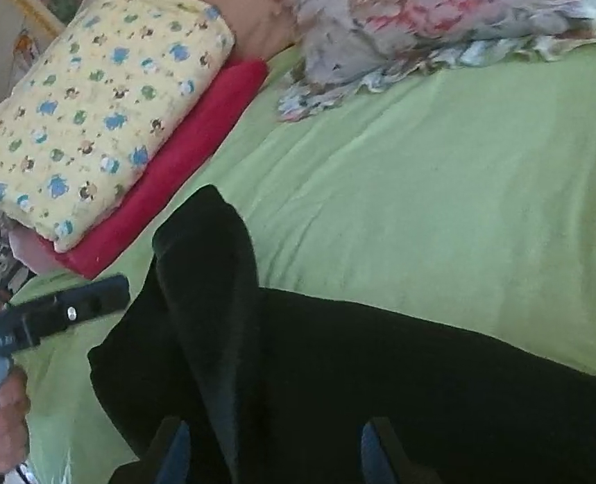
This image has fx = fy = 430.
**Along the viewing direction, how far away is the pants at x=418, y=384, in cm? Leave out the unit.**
17.4

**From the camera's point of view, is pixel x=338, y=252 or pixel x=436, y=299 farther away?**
pixel x=338, y=252

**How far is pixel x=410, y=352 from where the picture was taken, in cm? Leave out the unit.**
18.9

